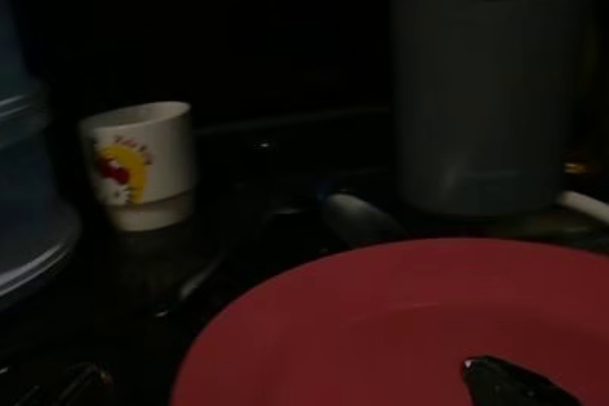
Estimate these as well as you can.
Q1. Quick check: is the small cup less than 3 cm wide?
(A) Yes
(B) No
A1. (B)

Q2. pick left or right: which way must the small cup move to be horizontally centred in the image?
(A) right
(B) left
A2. (A)

